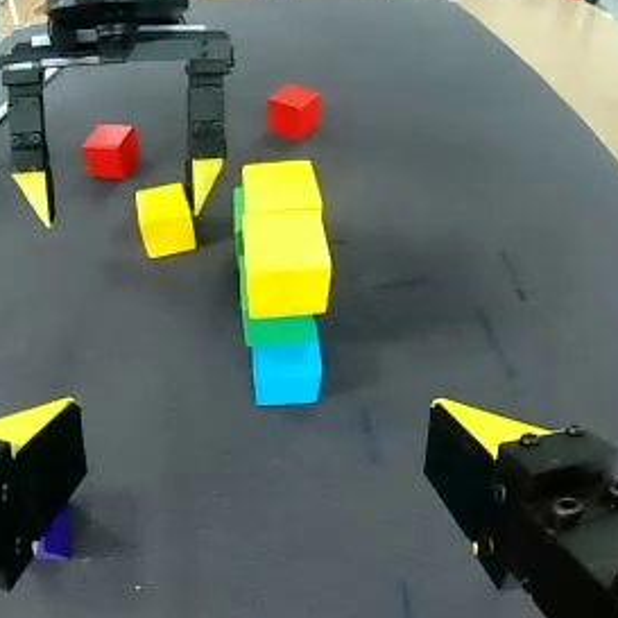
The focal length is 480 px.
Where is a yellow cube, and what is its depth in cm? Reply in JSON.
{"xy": [164, 216], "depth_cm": 27.2}
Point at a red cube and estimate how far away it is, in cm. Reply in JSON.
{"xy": [295, 109], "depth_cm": 35.5}
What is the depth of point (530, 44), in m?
2.360
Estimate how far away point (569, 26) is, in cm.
264.1
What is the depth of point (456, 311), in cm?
25.4
